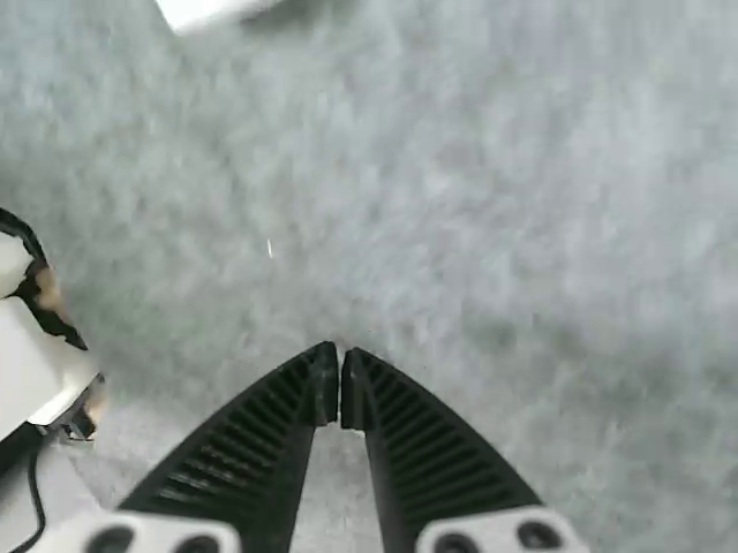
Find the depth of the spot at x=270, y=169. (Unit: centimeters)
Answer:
15.0cm
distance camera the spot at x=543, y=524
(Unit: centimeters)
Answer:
7.5cm
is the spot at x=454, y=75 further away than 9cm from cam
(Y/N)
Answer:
Y
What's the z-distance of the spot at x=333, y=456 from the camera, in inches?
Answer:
8.1in
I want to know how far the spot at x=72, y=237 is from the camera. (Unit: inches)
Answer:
7.4in
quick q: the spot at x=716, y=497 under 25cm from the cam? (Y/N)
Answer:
Y
